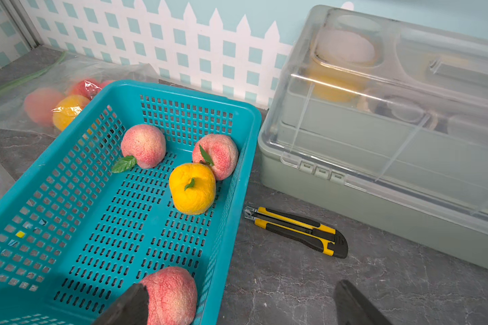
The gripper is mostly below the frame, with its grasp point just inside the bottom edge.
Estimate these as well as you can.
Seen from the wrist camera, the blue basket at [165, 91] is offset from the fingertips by 5.1 inches to the left.
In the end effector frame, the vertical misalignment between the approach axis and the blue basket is 1.3 inches up.
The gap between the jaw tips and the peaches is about 12.9 inches.
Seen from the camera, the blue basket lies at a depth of 15.1 inches.
